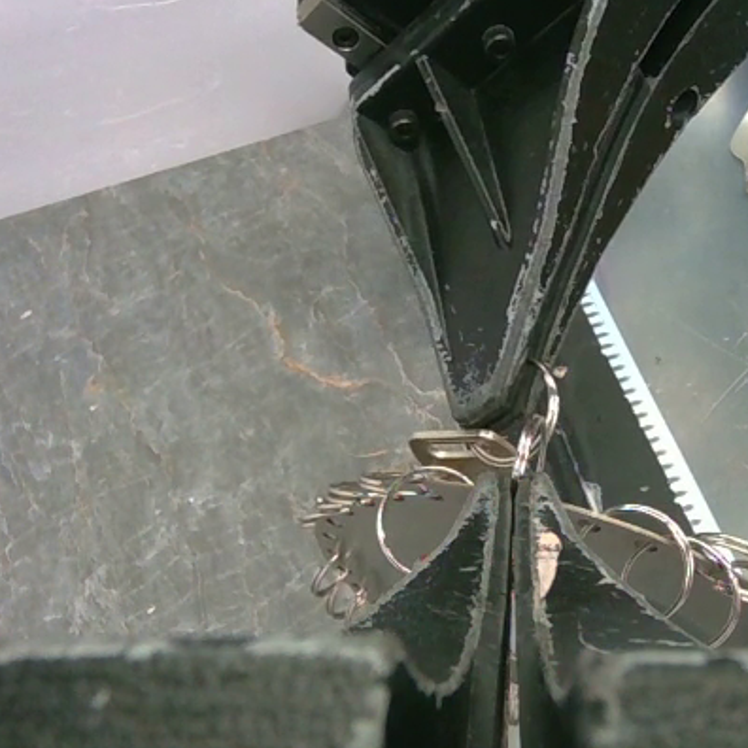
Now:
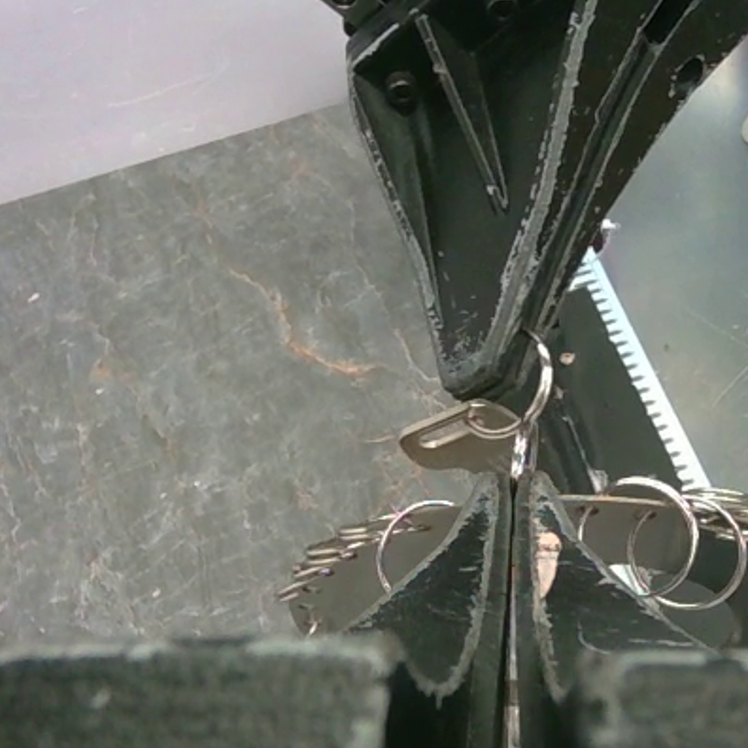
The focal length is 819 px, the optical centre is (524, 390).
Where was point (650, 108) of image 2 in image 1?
[647, 139]
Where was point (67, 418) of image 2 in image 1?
[60, 435]
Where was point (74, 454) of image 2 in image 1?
[68, 471]
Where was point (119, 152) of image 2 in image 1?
[112, 168]
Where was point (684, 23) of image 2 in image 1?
[678, 57]
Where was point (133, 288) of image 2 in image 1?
[126, 304]
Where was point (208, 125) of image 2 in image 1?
[200, 141]
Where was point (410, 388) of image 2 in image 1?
[404, 402]
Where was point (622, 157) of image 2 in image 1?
[614, 183]
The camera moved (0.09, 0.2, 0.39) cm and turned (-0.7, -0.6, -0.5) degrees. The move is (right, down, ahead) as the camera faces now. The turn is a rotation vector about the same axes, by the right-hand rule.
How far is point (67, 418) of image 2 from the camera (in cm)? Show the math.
Same point in image 1: (60, 435)
Lens distortion: small
Corrected for the turn = (60, 435) rotated by (0.7, 0.6, 0.5) degrees = (71, 421)
Disparity in x = 71 - 67 = 4 px, too small to triangulate
Depth by eye ≈ 61.5 cm
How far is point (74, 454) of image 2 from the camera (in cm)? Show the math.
Same point in image 1: (68, 471)
Lens distortion: small
Corrected for the turn = (68, 471) rotated by (0.7, 0.6, 0.5) degrees = (79, 457)
Disparity in x = 79 - 74 = 5 px, too small to triangulate
Depth by eye ≈ 59.3 cm
